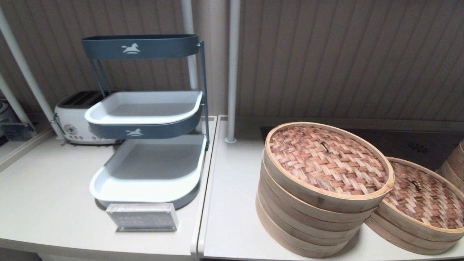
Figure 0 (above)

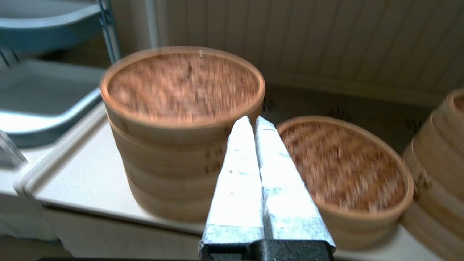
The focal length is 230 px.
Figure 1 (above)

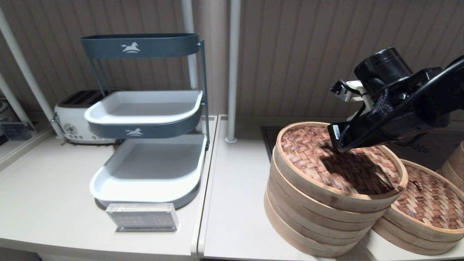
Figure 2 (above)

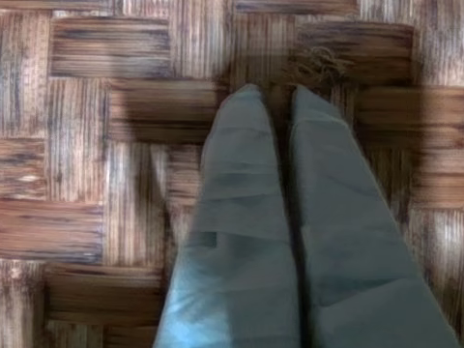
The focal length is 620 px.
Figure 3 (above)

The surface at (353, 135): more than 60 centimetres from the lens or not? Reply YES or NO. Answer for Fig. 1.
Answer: NO.
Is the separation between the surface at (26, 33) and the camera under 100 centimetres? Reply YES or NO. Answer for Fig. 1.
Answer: YES.
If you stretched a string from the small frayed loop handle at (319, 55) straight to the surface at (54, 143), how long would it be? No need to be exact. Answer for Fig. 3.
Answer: roughly 6 centimetres
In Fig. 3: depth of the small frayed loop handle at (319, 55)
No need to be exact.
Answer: It's roughly 13 centimetres from the lens.
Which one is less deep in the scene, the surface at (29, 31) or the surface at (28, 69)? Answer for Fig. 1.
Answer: The surface at (29, 31), I think.
